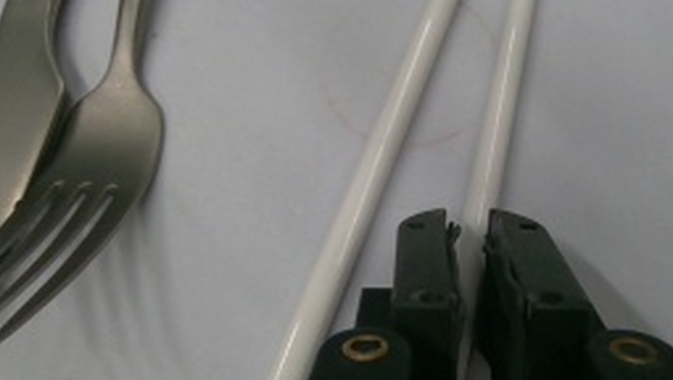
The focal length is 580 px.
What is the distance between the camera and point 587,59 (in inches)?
4.55

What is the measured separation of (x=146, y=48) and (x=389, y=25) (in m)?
0.06

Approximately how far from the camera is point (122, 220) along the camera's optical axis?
121 millimetres

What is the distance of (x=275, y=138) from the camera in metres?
0.12

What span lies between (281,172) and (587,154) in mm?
62

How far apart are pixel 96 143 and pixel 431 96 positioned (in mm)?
71

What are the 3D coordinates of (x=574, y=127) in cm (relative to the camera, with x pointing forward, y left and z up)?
(11.1, -4.8, 1.3)

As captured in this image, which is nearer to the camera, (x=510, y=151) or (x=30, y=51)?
(x=510, y=151)

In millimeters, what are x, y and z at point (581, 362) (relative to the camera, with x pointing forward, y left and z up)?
(63, -29, -20)

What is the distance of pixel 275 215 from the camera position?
117mm

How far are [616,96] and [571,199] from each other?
24 mm

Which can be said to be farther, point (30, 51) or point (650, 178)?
point (30, 51)

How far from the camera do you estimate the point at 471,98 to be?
0.12 metres

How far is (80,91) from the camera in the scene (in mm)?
135

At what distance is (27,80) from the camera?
135 mm

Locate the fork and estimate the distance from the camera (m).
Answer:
(106, 146), 0.127 m

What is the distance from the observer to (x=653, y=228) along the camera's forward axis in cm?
10.2
